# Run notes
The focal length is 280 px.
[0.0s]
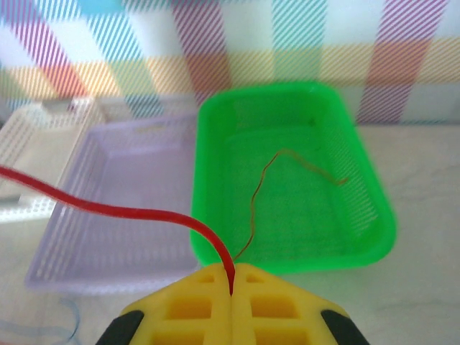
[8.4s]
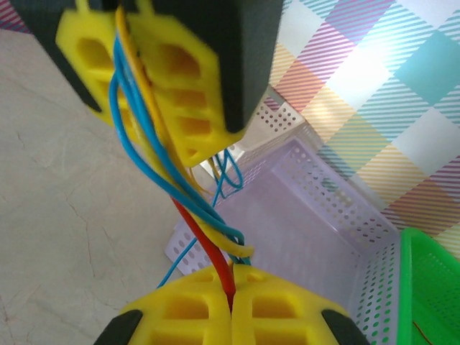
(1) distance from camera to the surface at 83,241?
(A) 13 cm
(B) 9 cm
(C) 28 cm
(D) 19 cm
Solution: C
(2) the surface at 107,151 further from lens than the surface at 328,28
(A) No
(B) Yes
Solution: A
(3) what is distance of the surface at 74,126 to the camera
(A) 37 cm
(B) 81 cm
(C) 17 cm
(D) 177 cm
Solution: A
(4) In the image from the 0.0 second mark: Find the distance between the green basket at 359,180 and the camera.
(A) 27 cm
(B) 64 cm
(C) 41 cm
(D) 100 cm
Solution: C
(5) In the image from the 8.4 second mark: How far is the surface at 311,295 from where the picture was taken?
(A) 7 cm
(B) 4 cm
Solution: A
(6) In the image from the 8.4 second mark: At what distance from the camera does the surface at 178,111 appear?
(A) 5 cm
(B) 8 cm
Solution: B
